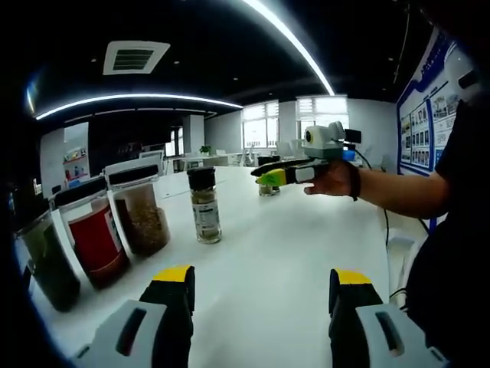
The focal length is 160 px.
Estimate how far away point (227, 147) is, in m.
6.057
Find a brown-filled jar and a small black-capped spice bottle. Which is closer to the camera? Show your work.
Brown-filled jar: at (138, 209), depth ≈ 17.3 cm
Small black-capped spice bottle: at (204, 205), depth ≈ 20.7 cm
Depths: 17.3 < 20.7
Answer: brown-filled jar
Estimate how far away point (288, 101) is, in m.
4.299
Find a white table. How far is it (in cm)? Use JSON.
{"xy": [276, 253], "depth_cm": 20.0}
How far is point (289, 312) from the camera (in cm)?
11.1
